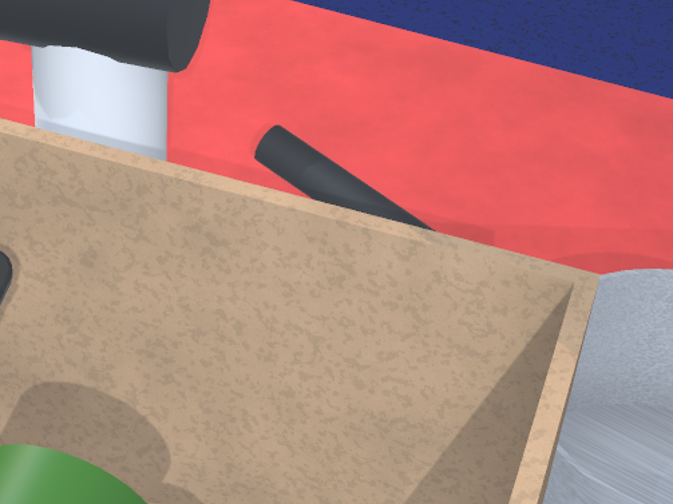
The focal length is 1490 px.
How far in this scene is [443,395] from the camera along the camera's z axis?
59.0 centimetres

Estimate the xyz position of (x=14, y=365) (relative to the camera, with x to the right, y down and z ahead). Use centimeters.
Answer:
(-14.1, 5.0, 65.8)

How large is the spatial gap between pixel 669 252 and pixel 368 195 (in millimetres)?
256

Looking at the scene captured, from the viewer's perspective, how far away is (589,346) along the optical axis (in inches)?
30.14

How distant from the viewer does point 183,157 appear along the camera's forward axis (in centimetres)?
94.7

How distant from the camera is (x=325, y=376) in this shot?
1.980 ft

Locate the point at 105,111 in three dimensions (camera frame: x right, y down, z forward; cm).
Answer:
(-11.5, -7.0, 74.8)

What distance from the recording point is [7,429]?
68.6 cm

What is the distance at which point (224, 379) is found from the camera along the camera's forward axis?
62.2 centimetres

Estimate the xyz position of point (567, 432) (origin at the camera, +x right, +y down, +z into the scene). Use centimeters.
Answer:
(12.2, 9.5, 78.0)

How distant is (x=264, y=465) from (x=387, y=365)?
91 mm

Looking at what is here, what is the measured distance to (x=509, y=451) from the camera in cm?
59.7

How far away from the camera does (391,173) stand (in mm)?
952

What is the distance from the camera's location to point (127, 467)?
67.6 cm
